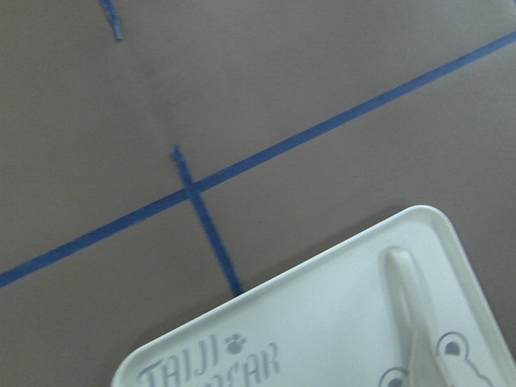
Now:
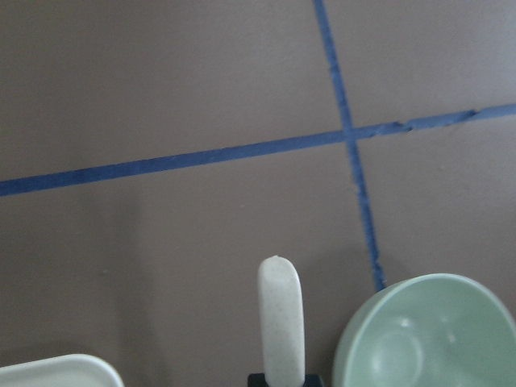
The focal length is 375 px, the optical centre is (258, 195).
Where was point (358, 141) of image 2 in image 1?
out of view
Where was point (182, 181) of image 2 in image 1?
[439, 87]
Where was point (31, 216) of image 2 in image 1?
[361, 132]
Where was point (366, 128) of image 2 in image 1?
out of view
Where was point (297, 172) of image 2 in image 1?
[506, 62]
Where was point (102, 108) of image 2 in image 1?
[375, 49]
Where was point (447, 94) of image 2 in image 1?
out of view
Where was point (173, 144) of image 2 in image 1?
[425, 63]
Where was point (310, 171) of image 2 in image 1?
[514, 60]
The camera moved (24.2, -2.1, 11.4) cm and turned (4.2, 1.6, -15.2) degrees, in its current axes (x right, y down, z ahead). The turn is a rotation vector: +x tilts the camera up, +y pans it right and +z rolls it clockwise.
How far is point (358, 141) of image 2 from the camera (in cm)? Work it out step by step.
Same point in image 1: out of view, so can't triangulate
Depth by eye ≈ 30.7 cm
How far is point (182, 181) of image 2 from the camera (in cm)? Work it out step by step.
Same point in image 1: (439, 87)
Lens distortion: small
With the camera's turn undone = (439, 87) rotated by (-4.2, -1.6, 15.2) degrees = (442, 165)
Parallax in x = 442 − 182 = 260 px
Pixels from centre = 442 − 258 = 184 px
Depth = (focal length × move right − pixels from centre × move ahead) ÷ parallax = (375 × 24.2 − 184 × 11.4) ÷ 260 = (9075 − 2097.6) ÷ 260 = 6977.4 ÷ 260 = 26.8 cm
